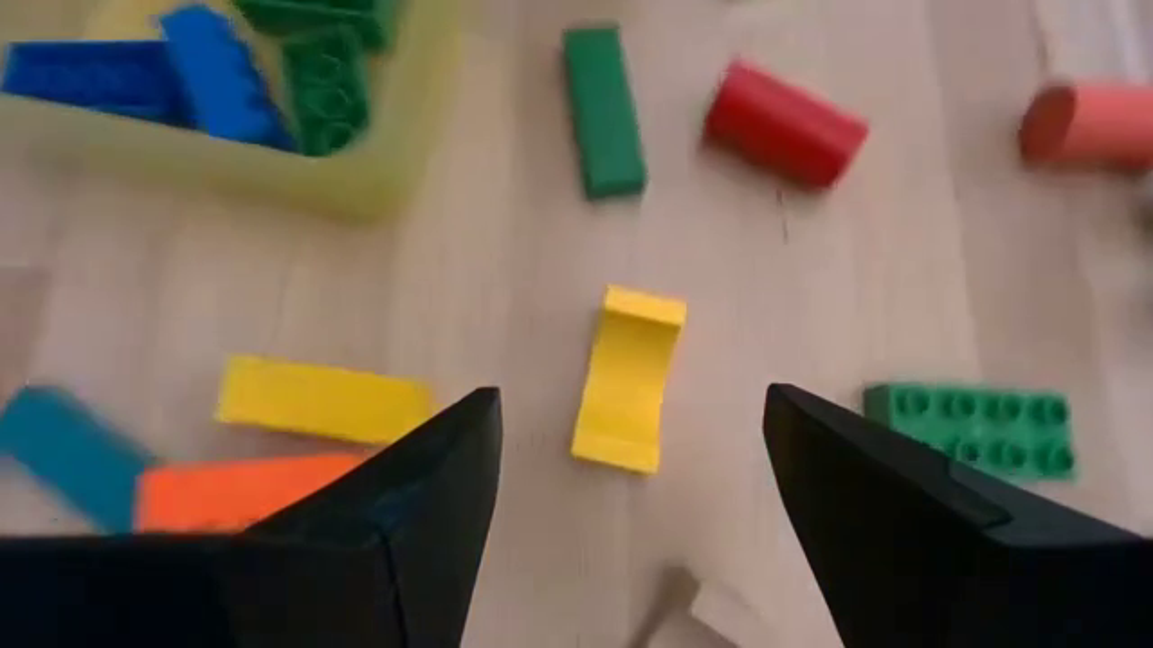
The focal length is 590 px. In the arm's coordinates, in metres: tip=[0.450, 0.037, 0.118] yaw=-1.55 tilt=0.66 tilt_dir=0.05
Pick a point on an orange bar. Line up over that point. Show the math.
Orange bar: at (1087, 125)
Going straight down, the gripper lands at: (614, 458)
Gap right in the picture ~ 0.188 m
Gap up in the picture ~ 0.129 m
Picture right, in the arm's axes = (cos(yaw), sin(yaw)) = (cos(-1.55), sin(-1.55)) = (0.021, -1.000)
Picture up, in the arm's axes = (-sin(yaw), cos(yaw)) = (1.000, 0.021)
Move = gap right * picture right + gap up * picture up = 0.188 * (0.021, -1.000) + 0.129 * (1.000, 0.021) = (0.133, -0.185) m
Target = tip + move = (0.450, 0.037) + (0.133, -0.185) = (0.583, -0.148) m
Distance to move = sqrt(0.133**2 + (-0.185)**2) = 0.228 m
Lined up before the move (within 0.02 m)? 0.228 >= 0.02, so no
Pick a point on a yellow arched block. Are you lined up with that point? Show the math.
Yellow arched block: at (642, 317)
Going straight down, the gripper lands at: (614, 458)
Gap right in the picture ~ 0.010 m
Gap up in the picture ~ 0.049 m
Picture right, in the arm's axes = (cos(yaw), sin(yaw)) = (cos(-1.55), sin(-1.55)) = (0.021, -1.000)
Picture up, in the arm's axes = (-sin(yaw), cos(yaw)) = (1.000, 0.021)
Move = gap right * picture right + gap up * picture up = 0.010 * (0.021, -1.000) + 0.049 * (1.000, 0.021) = (0.049, -0.009) m
Target = tip + move = (0.450, 0.037) + (0.049, -0.009) = (0.499, 0.028) m
Distance to move = sqrt(0.049**2 + (-0.009)**2) = 0.050 m
Lined up (within 0.02 m)? 0.050 >= 0.02, so no
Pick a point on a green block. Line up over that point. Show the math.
Green block: at (615, 173)
Going straight down, the gripper lands at: (614, 458)
Gap right in the picture ~ 0.001 m
Gap up in the picture ~ 0.113 m
Picture right, in the arm's axes = (cos(yaw), sin(yaw)) = (cos(-1.55), sin(-1.55)) = (0.021, -1.000)
Picture up, in the arm's axes = (-sin(yaw), cos(yaw)) = (1.000, 0.021)
Move = gap right * picture right + gap up * picture up = 0.001 * (0.021, -1.000) + 0.113 * (1.000, 0.021) = (0.113, 0.001) m
Target = tip + move = (0.450, 0.037) + (0.113, 0.001) = (0.563, 0.038) m
Distance to move = sqrt(0.113**2 + 0.001**2) = 0.113 m
Lined up before the move (within 0.02 m)? 0.113 >= 0.02, so no
